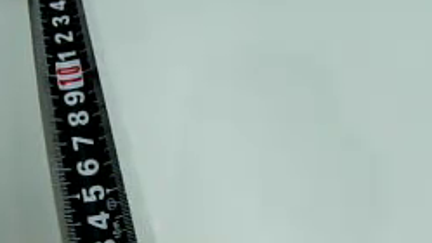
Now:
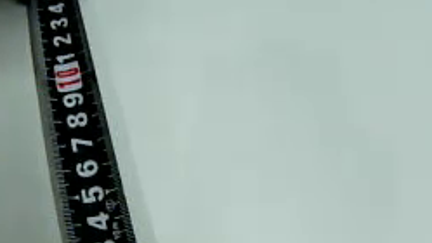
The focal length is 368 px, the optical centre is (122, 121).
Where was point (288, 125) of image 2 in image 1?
[250, 28]
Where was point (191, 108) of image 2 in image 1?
[162, 12]
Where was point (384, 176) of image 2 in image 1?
[346, 78]
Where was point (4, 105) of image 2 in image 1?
out of view
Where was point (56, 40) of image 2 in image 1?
out of view
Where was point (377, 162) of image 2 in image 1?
[338, 65]
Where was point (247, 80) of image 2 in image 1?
out of view
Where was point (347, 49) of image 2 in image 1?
out of view
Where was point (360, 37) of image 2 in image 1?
out of view
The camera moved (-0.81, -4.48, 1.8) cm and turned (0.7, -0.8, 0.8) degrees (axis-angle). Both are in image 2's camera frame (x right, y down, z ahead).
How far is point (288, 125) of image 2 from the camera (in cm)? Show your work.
Match in image 1: (250, 28)
Lens distortion: too large to triangulate
Estimated depth ≈ 14.6 cm
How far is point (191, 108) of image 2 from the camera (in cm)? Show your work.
Match in image 1: (162, 12)
Lens distortion: too large to triangulate
Estimated depth ≈ 15.2 cm
